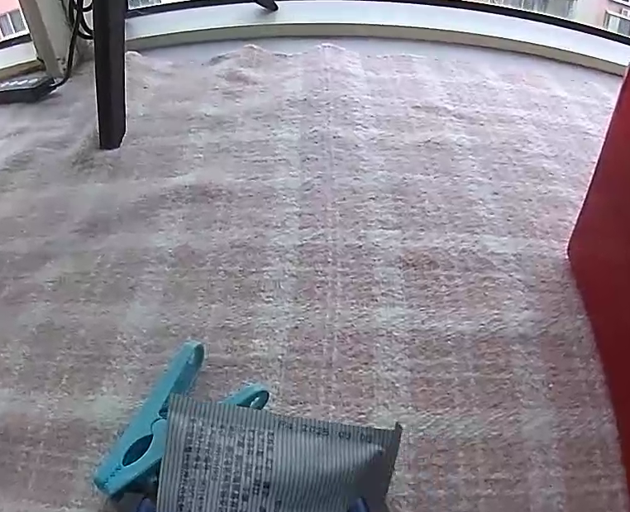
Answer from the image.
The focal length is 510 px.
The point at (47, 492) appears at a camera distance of 12.5 centimetres.
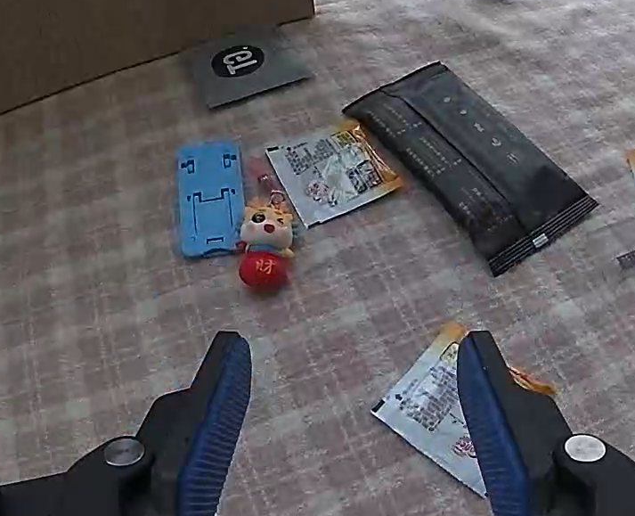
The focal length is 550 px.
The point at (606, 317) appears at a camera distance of 24.9 centimetres.
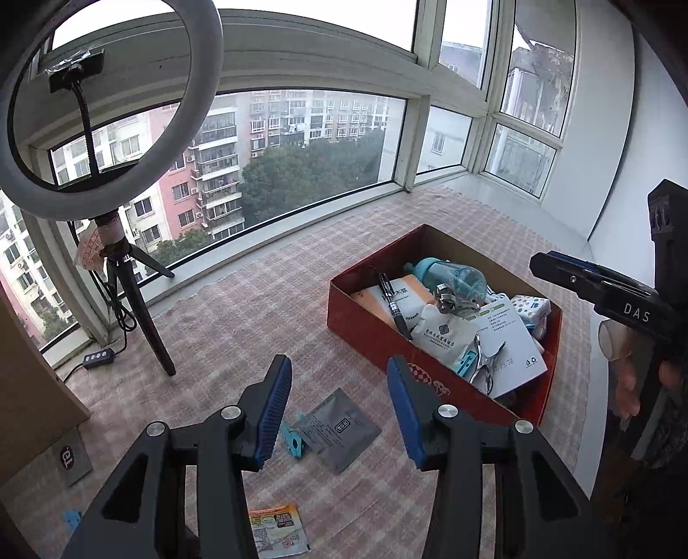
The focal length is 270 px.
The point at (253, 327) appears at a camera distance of 37.1 centimetres.
